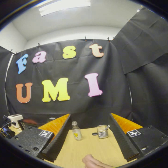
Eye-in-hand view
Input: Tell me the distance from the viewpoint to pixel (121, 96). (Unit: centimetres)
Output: 84.4 cm
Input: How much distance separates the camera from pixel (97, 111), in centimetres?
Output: 81.9 cm
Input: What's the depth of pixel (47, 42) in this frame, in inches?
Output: 43.0 in
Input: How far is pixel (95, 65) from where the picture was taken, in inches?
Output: 37.4 in
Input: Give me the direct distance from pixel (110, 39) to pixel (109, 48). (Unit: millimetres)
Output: 373 mm
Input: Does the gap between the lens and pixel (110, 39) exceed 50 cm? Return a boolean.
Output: true
